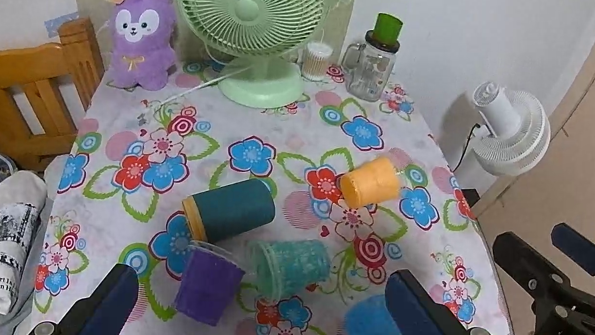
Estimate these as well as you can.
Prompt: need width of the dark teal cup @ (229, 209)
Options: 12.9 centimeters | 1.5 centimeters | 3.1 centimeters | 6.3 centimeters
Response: 6.3 centimeters

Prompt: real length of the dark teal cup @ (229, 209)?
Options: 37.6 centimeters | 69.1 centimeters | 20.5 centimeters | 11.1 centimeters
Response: 11.1 centimeters

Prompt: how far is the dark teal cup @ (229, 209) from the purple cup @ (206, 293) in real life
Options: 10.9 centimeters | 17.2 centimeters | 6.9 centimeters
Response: 10.9 centimeters

